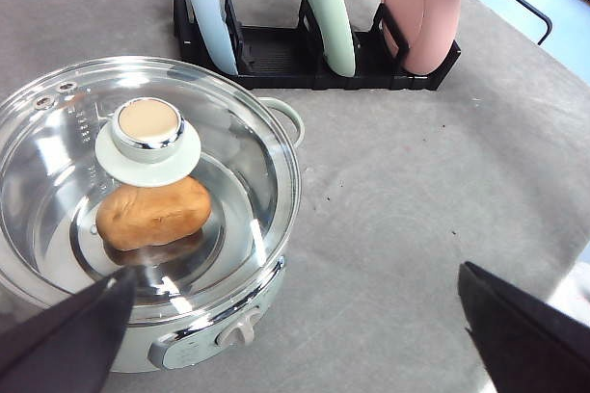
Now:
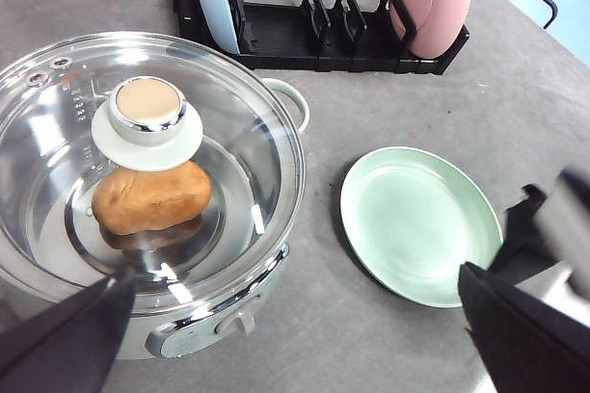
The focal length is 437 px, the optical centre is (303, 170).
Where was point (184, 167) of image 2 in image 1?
[184, 182]
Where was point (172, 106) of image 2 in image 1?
[171, 125]
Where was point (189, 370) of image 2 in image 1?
[191, 383]
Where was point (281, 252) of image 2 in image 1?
[279, 263]
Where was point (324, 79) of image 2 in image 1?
[321, 97]
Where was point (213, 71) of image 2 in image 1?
[211, 92]
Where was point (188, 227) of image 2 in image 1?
[188, 243]
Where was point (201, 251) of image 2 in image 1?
[201, 266]
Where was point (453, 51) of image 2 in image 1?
[446, 67]
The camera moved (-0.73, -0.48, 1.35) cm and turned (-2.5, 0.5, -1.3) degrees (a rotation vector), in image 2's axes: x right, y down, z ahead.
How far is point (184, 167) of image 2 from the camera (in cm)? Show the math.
Same point in image 1: (184, 182)
Lens distortion: small
Corrected for the turn = (184, 182) rotated by (2.5, -0.5, 1.3) degrees = (180, 160)
Shift in y = 160 − 167 = -7 px, too small to triangulate
Estimated depth ≈ 36.2 cm
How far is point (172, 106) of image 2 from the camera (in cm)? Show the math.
Same point in image 1: (171, 125)
Lens distortion: small
Corrected for the turn = (171, 125) rotated by (2.5, -0.5, 1.3) degrees = (167, 102)
Shift in x = 167 − 172 = -5 px, too small to triangulate
Estimated depth ≈ 28.4 cm
